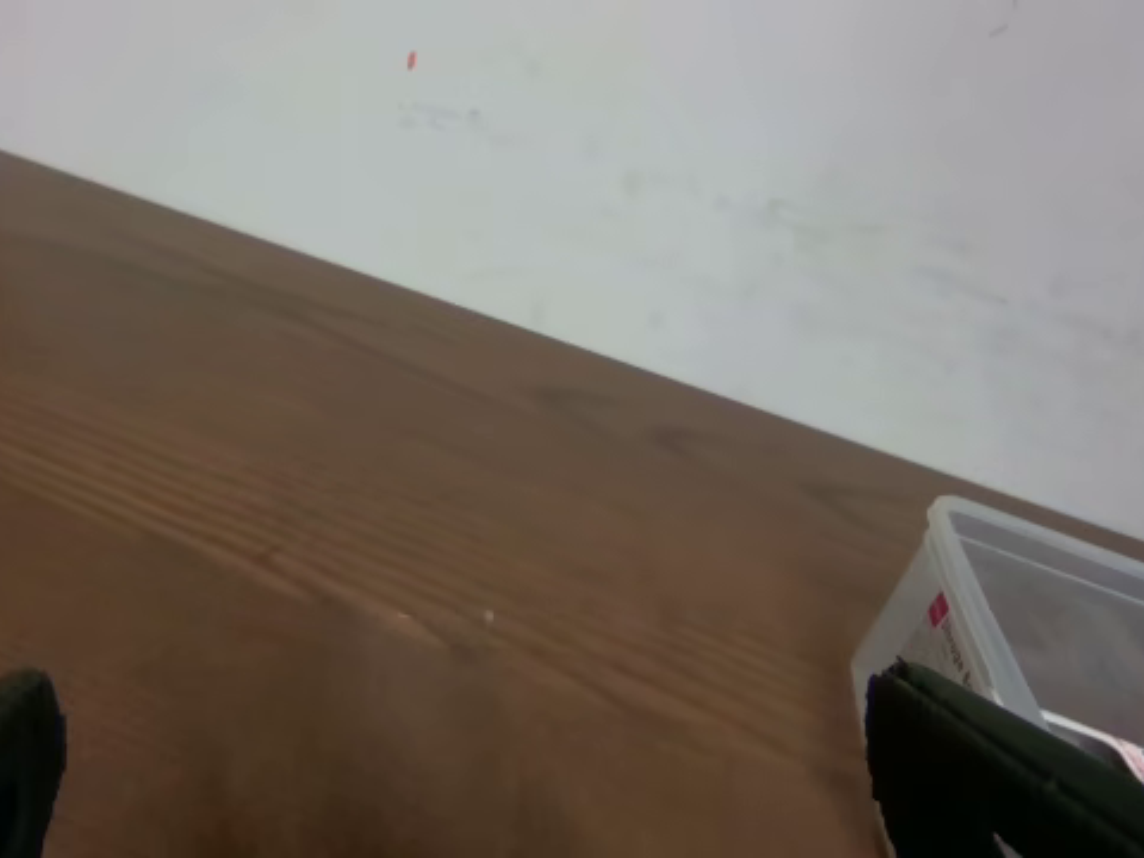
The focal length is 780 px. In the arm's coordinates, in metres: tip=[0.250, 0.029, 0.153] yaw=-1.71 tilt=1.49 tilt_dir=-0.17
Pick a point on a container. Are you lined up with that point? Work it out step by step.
Container: at (1073, 632)
Where the gripper would land if lowered straight down: below the image
Offset right in the image ~ 0.320 m
Offset up in the image ~ 0.200 m
Image right, in the arm's axes = (cos(yaw), sin(yaw)) = (cos(-1.71), sin(-1.71)) = (-0.139, -0.990)
Image up, in the arm's axes = (-sin(yaw), cos(yaw)) = (0.990, -0.139)
Move = offset right * image right + offset up * image up = 0.320 * (-0.139, -0.990) + 0.200 * (0.990, -0.139) = (0.154, -0.345) m
Goal = tip + move = (0.250, 0.029) + (0.154, -0.345) = (0.404, -0.316) m
Distance to move = sqrt(0.154**2 + (-0.345)**2) = 0.378 m
Lined up (within 0.02 m)? 0.378 >= 0.02, so no
